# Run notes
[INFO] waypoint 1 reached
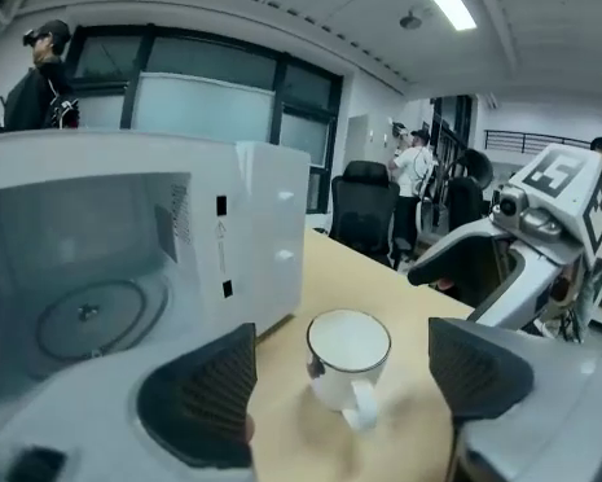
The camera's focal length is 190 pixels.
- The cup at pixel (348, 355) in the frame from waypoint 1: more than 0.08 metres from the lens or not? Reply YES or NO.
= YES.
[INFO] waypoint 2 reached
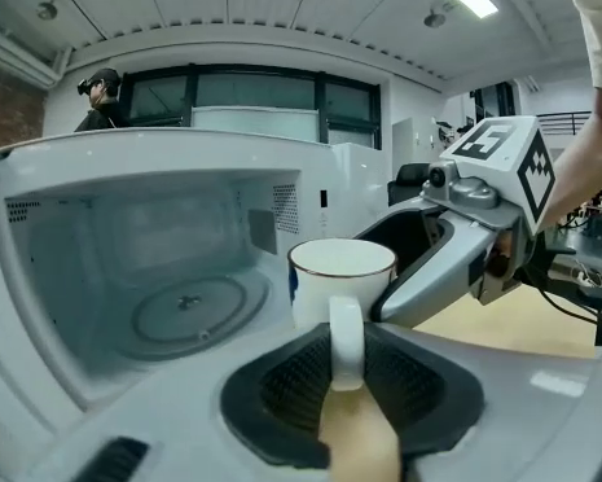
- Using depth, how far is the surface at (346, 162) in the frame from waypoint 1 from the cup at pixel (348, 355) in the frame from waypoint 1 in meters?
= 2.76
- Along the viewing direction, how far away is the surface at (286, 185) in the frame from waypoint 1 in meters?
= 0.23
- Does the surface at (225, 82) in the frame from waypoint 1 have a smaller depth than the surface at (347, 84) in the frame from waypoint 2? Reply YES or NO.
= YES.
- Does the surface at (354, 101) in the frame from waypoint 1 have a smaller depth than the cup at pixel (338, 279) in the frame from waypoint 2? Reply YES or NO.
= NO.
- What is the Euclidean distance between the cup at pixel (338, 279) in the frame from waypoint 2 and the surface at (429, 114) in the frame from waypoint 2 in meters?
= 3.66
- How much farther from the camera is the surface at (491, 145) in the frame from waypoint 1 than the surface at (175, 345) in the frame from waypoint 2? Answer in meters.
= 3.17
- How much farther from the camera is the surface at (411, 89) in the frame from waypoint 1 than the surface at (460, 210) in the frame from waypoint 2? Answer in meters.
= 2.42
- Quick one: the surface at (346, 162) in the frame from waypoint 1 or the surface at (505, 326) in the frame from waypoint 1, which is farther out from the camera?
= surface at (346, 162) in the frame from waypoint 1
